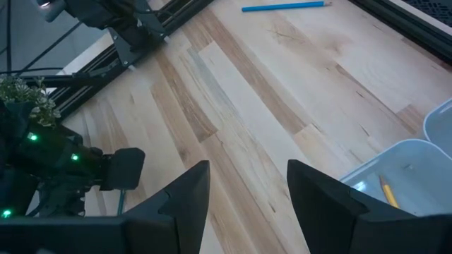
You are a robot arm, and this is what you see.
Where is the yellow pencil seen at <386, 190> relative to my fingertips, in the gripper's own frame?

right 18.8cm, then down 11.7cm, then forward 14.1cm

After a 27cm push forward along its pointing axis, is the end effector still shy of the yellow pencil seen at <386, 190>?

no

